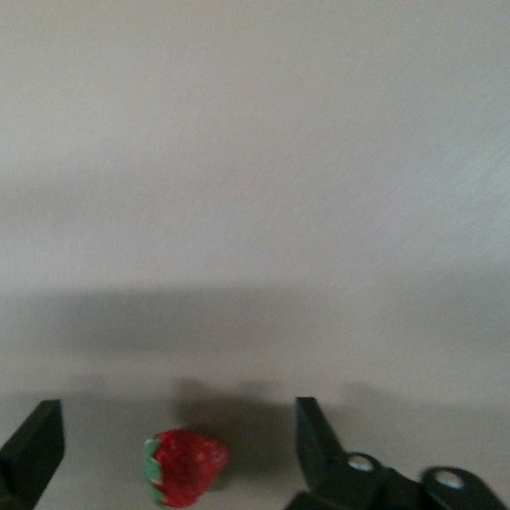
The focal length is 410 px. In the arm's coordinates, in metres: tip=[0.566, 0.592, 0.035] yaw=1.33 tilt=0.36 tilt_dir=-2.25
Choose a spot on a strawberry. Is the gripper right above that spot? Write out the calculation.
Strawberry: pixel (183, 468)
Spot straight below the gripper: (201, 387)
Gap right in the image ≈ -0.002 m
Gap up in the image ≈ -0.027 m
Image right, in the arm's axes = (cos(yaw), sin(yaw)) = (cos(1.33), sin(1.33)) = (0.238, 0.971)
Image up, in the arm's axes = (-sin(yaw), cos(yaw)) = (-0.971, 0.238)
Move = gap right · image right + gap up · image up = -0.002 · (0.238, 0.971) + (-0.027) · (-0.971, 0.238) = (0.026, -0.008) m
Target = tip + move = (0.566, 0.592) + (0.026, -0.008) = (0.592, 0.584) m
Distance to move = √(0.026² + (-0.008)²) = 0.027 m
Lined up (within 0.02 m)? 0.027 ≥ 0.02, so no
